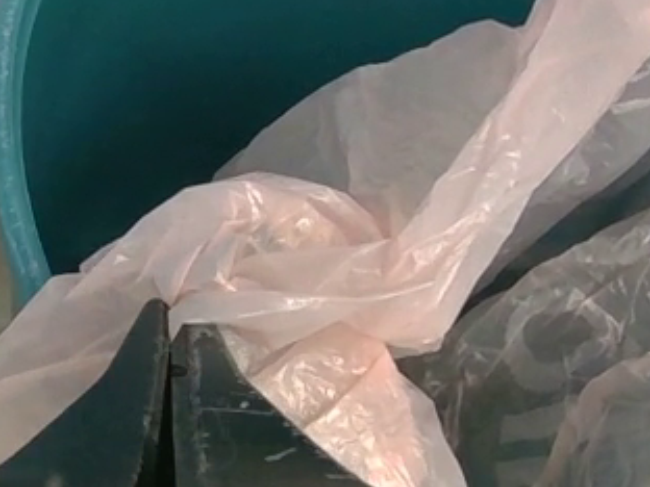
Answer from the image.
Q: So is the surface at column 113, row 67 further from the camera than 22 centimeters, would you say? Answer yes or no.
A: yes
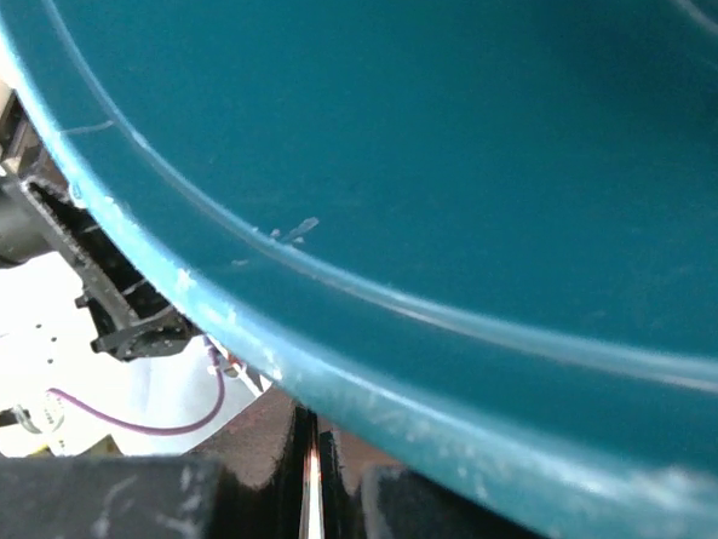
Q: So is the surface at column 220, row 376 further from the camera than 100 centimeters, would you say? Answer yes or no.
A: no
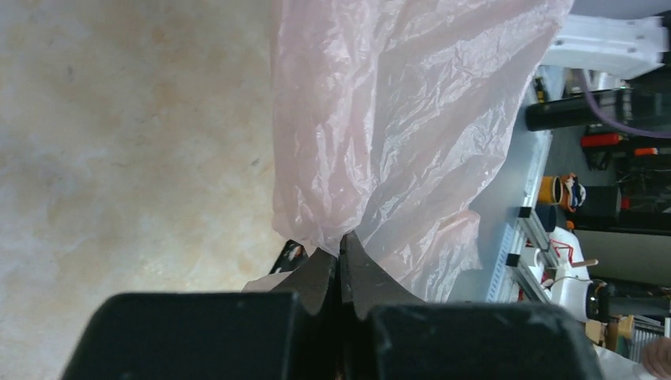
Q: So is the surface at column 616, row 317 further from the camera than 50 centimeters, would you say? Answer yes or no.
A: yes
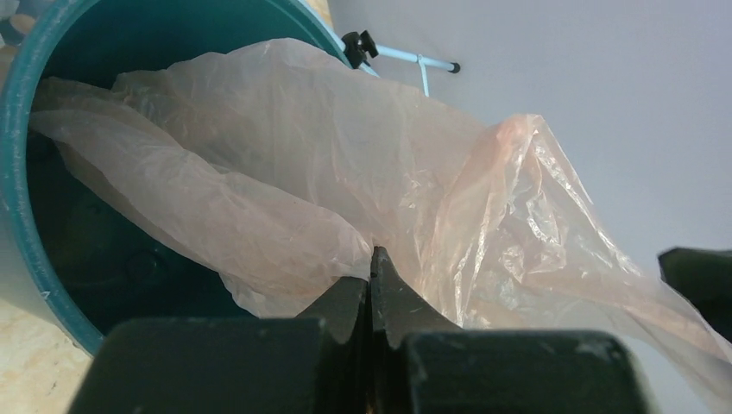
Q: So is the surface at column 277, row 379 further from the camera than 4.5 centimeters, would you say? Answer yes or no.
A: no
